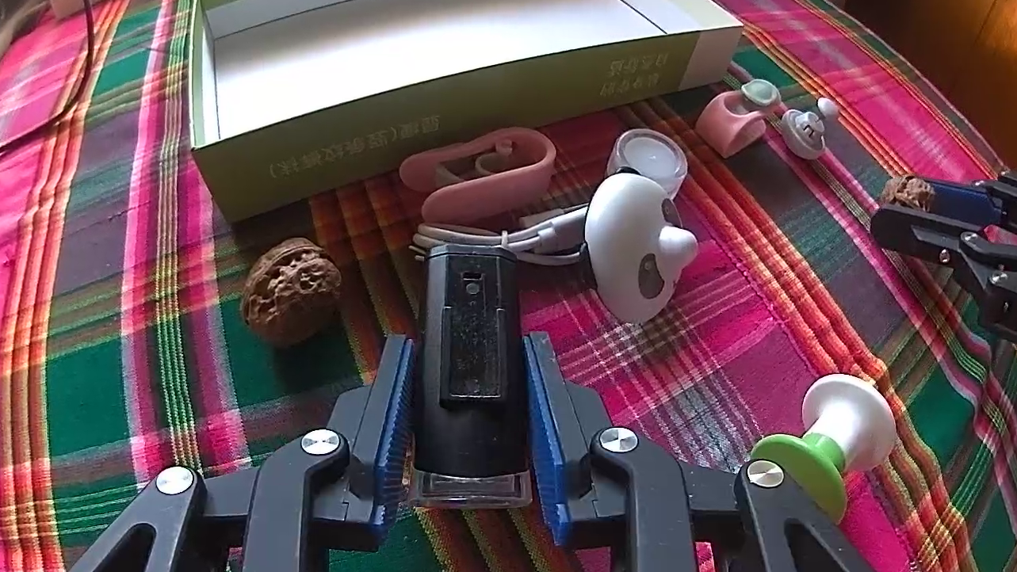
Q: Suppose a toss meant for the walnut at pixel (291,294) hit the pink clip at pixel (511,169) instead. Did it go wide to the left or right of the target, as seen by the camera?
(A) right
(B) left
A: A
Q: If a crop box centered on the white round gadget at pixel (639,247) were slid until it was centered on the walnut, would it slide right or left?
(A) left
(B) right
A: A
